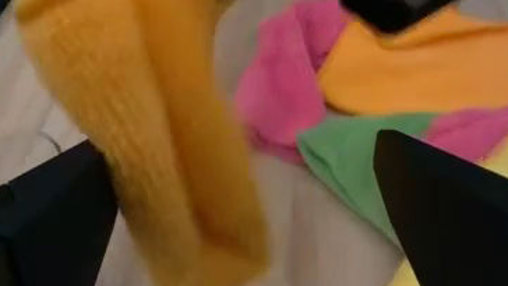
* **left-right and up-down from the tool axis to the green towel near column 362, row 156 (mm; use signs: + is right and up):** [108, -134]
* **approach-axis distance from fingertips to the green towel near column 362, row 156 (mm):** 232
